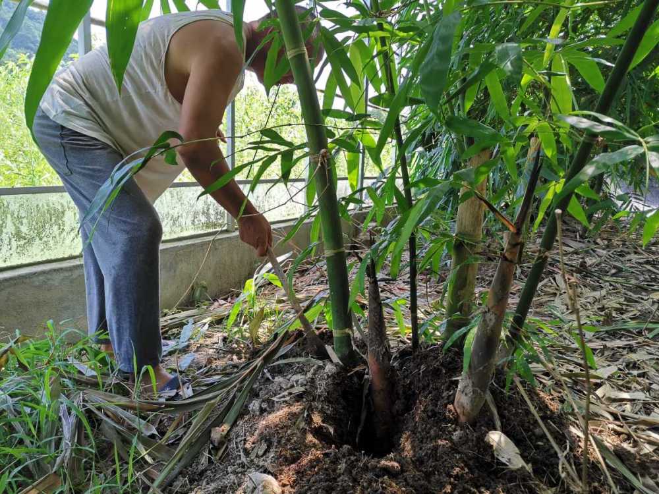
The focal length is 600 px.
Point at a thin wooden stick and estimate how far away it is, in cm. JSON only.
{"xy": [296, 303], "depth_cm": 160.7}
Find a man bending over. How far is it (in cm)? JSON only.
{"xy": [130, 123], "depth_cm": 199.6}
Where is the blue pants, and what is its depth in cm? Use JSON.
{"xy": [112, 246], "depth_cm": 185.2}
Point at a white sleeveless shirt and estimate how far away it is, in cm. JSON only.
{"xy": [135, 101], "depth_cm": 194.8}
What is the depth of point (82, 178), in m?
1.939
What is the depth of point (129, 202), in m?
1.836
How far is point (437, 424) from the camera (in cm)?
134.1
